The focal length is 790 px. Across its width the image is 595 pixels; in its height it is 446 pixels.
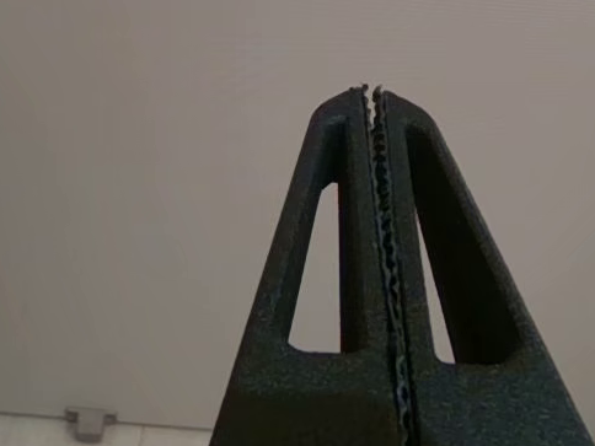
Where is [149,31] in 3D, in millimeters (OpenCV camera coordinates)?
(-100, -131, 529)

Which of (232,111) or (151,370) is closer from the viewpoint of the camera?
(232,111)

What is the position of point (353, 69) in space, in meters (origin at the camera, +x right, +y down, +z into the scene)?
(0.039, -0.108, 0.547)

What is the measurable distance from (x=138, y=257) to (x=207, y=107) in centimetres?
17.9

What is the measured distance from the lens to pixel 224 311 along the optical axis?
0.743 m

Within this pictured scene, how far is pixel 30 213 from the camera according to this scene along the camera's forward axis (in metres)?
0.654

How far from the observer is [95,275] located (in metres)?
0.709

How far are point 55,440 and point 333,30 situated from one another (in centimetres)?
60.7

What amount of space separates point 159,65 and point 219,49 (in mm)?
46

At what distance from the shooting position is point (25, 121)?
1.920 feet

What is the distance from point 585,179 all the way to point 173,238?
33.7 centimetres

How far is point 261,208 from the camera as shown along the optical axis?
0.647 meters

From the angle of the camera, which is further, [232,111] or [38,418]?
[38,418]

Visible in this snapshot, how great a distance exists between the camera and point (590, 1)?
504 mm

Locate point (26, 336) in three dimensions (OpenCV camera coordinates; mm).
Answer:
(-264, 109, 782)

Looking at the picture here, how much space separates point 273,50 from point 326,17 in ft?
0.147

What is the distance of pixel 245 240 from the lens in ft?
2.209

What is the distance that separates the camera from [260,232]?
667 millimetres

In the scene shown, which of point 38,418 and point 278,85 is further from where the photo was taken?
point 38,418

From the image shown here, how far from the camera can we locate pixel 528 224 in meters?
0.652

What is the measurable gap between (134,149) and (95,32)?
104 mm
